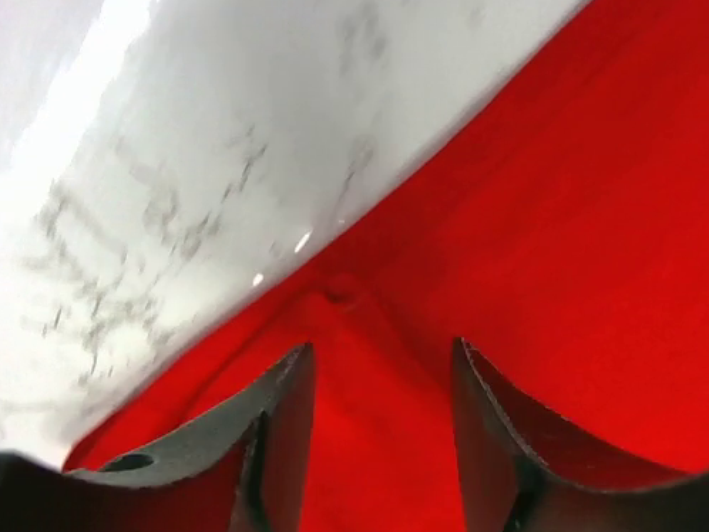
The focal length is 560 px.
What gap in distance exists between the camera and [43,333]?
155 mm

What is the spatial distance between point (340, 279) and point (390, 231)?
2.0cm

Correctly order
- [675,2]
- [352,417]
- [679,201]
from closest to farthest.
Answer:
[675,2] < [679,201] < [352,417]

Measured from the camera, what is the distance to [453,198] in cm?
15.3

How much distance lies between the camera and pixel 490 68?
0.442 ft

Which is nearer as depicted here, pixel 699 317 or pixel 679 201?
pixel 679 201

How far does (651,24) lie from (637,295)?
0.09m

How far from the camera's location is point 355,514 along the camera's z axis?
0.722 ft

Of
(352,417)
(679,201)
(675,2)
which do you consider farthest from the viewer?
(352,417)

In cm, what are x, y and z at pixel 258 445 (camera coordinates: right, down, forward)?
(-1.4, 2.7, 8.4)

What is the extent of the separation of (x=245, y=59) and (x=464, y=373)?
0.08 m

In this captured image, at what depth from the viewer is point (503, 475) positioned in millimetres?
78

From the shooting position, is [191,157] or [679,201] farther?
[679,201]

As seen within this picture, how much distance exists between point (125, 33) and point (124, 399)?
0.347ft

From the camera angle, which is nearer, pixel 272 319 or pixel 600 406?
pixel 272 319

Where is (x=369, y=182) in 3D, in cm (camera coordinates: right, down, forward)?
(0.4, -2.2, 14.6)

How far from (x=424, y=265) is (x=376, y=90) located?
53mm

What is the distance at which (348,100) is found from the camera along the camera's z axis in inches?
5.26

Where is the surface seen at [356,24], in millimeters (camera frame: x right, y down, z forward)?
(1, -53, 125)

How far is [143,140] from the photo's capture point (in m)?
0.13

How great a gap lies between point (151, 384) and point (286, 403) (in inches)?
3.24

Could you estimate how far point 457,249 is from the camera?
161 millimetres

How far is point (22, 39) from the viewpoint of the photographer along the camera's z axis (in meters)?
0.12
